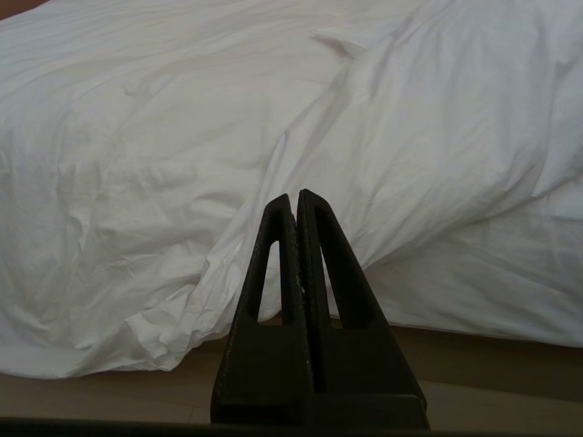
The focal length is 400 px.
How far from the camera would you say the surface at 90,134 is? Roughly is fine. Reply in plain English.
The distance from the camera to the surface at 90,134 is 522 mm.
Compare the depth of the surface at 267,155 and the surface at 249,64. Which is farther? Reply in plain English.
Comparing how far the surface at 267,155 and the surface at 249,64 are from the camera, the farther is the surface at 249,64.
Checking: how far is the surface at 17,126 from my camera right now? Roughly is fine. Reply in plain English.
The range from the camera to the surface at 17,126 is 528 mm.
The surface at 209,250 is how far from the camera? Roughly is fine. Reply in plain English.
The estimated depth of the surface at 209,250 from the camera is 479 mm.
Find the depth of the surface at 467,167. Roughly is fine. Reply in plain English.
The distance from the camera to the surface at 467,167 is 434 mm.
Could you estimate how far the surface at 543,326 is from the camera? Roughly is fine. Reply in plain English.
The surface at 543,326 sits 571 mm from the camera.
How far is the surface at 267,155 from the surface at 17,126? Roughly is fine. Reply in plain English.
The vector from the surface at 267,155 to the surface at 17,126 has a length of 361 mm.
